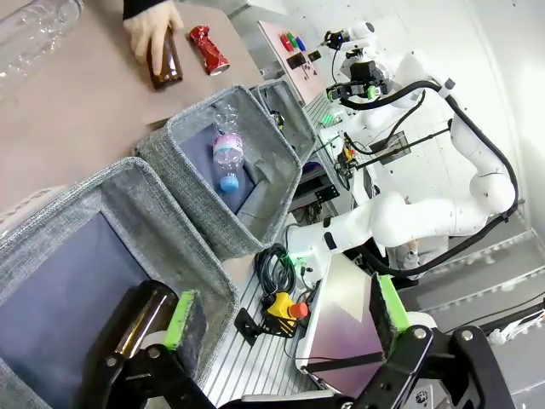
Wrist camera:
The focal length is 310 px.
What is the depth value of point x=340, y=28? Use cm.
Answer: Roughly 286.3 cm.
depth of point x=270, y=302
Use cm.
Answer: 78.7 cm, roughly.
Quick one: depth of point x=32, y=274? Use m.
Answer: Roughly 0.231 m.
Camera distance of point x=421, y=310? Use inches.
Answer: Point x=421, y=310 sits about 116.0 in away.
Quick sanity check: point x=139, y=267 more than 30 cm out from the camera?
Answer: Yes
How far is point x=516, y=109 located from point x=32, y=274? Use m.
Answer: Approximately 3.800 m.
